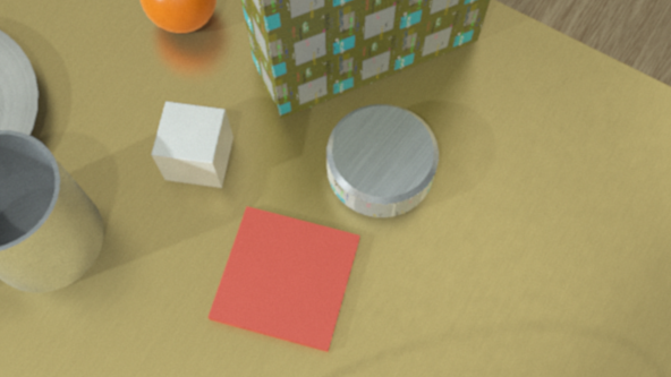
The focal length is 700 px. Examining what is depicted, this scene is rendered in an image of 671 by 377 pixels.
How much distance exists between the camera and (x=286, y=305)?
1.670ft

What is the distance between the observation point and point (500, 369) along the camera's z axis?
0.498 m

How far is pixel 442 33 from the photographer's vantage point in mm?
574

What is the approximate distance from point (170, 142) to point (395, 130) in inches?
6.62

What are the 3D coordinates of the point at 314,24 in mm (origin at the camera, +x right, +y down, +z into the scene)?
(-14, -113, 489)

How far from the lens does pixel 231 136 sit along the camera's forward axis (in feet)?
1.862

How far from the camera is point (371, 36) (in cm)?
53.3

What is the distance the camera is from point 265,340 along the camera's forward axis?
1.664 ft

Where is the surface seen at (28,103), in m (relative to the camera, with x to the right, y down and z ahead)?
(-0.246, -0.068, 0.569)

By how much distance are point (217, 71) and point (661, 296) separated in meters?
0.397

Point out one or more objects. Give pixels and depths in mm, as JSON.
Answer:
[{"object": "mug", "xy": [2, 207], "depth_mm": 542}, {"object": "block", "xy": [193, 144], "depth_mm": 521}, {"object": "can", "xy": [381, 160], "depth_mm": 527}, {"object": "tile", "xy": [285, 279], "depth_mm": 517}]

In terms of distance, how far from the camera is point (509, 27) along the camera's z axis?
24.30 inches

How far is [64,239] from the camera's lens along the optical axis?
18.80 inches
